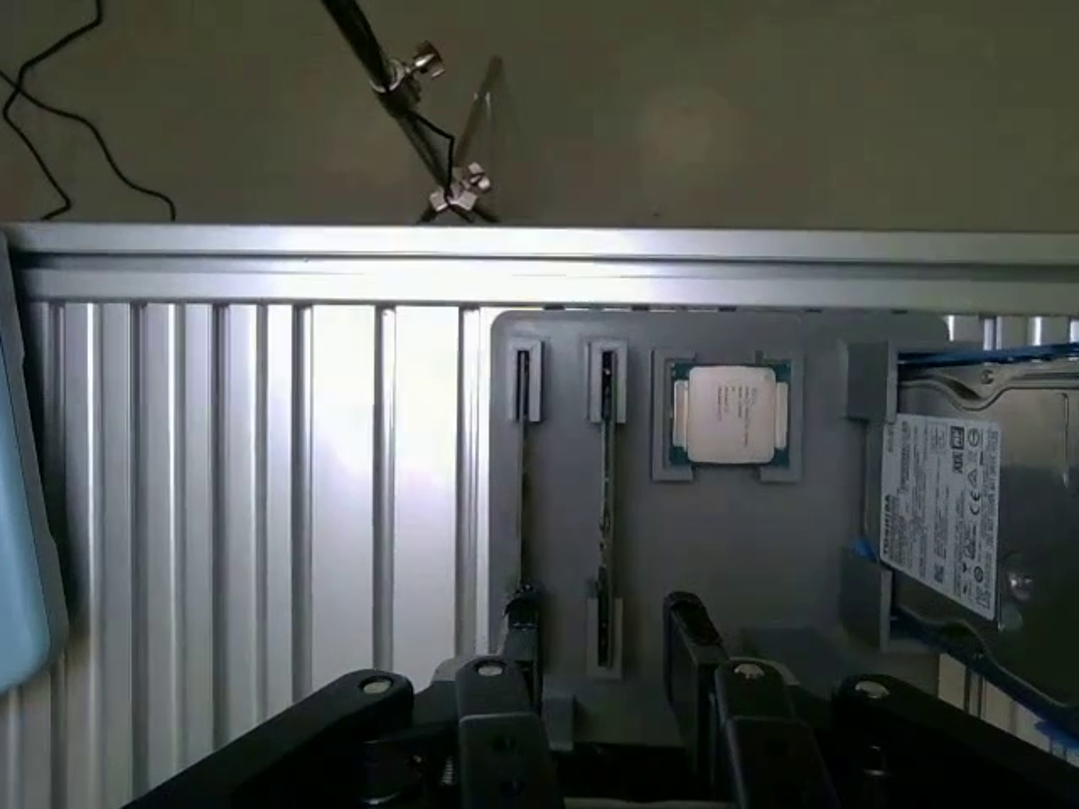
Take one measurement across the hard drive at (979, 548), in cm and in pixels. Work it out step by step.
Actual span ≈ 10.5 cm
Opposite edges: (979, 351), (979, 671)
Apparent span = 671 - 351 = 320 px
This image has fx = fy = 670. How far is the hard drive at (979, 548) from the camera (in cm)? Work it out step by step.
Distance = focal length · actual span / apparent span = 670 · 10.5 / 320 = 22.0 cm
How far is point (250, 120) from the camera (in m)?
1.148
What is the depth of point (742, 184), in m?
1.151
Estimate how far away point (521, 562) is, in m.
0.300
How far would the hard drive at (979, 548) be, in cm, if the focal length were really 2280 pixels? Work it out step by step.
Distance = focal length · actual span / apparent span = 2280 · 10.5 / 320 = 74.8 cm
